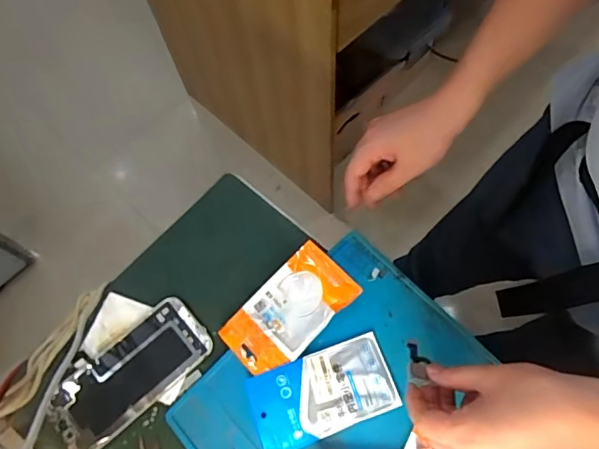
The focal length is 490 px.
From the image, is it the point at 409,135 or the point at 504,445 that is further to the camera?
the point at 409,135

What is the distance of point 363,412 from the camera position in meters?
0.424

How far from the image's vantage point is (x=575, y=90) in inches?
18.18

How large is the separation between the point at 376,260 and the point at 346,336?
3.29 inches

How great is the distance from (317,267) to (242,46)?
69.2 centimetres

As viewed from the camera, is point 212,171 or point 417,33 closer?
point 417,33

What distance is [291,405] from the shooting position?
16.82 inches

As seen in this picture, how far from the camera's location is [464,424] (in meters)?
0.330

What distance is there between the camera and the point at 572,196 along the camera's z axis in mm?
431

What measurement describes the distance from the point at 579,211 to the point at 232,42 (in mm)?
807

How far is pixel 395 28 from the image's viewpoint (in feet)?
4.032

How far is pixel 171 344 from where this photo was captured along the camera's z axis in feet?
1.548

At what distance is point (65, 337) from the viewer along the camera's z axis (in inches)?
16.38

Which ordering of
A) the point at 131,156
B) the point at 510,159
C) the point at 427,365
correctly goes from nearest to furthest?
the point at 427,365
the point at 510,159
the point at 131,156

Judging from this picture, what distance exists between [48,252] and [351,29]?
1.075m

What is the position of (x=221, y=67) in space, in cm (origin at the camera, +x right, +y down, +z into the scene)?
(-17.6, -35.8, 112.7)

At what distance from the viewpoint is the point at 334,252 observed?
1.604 feet

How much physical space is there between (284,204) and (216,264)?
859 millimetres

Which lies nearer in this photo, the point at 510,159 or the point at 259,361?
the point at 259,361

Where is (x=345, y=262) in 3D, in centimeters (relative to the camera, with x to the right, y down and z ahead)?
(4.7, 3.8, 48.5)

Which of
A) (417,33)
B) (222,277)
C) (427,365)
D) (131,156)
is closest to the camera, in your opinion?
(427,365)

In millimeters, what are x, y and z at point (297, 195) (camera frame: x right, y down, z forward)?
(-3, -82, 1359)

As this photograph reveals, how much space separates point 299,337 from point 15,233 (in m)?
1.168
